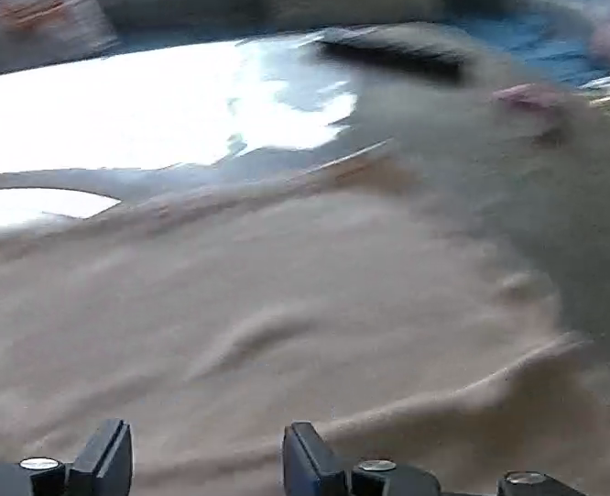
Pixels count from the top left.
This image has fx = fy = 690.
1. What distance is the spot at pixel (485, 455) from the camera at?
25 cm
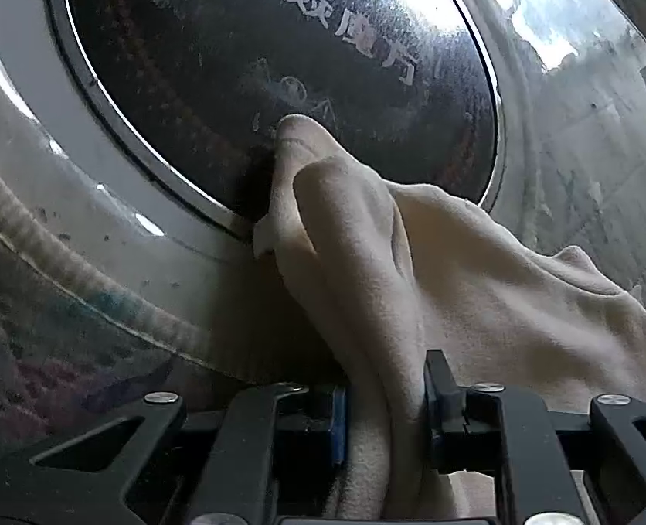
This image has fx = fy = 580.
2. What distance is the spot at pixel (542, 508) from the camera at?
7 cm
